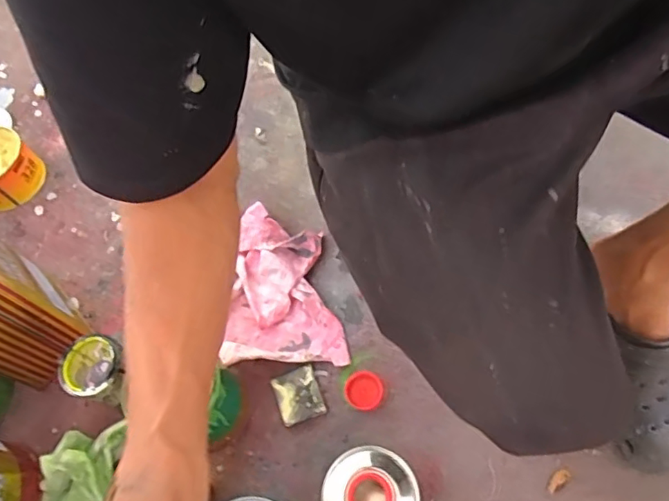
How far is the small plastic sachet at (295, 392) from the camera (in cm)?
68.3
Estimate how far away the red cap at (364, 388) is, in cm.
66.3
